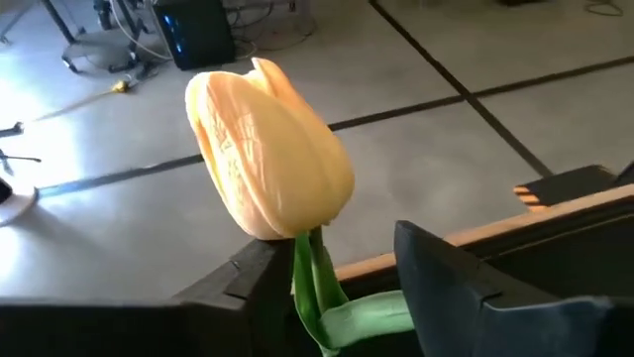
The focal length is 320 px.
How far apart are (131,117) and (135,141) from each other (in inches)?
11.16

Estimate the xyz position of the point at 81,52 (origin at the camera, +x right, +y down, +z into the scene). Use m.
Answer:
(-2.067, -1.125, 2.762)

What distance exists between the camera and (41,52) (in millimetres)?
3034

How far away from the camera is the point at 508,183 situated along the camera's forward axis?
5.252ft

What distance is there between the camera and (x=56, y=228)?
1.646 metres

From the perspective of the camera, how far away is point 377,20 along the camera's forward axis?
9.683ft

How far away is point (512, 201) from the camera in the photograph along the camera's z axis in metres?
1.529

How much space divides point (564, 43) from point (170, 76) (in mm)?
3112

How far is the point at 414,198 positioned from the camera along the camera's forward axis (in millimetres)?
1583

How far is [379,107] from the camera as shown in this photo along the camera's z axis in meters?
2.098

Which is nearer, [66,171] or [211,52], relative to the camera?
[66,171]

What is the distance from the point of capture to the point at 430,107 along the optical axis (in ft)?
6.771

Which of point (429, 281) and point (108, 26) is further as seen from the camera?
point (108, 26)

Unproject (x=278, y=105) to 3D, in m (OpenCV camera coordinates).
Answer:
(-0.013, -0.024, 0.101)

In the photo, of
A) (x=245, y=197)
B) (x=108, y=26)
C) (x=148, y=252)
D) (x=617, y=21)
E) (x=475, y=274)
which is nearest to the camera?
(x=475, y=274)

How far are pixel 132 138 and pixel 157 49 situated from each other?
1.129 meters

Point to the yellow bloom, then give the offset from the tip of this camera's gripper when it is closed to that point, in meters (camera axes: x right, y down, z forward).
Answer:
(269, 149), offset (-0.024, -0.028, -0.016)

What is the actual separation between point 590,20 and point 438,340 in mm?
3713
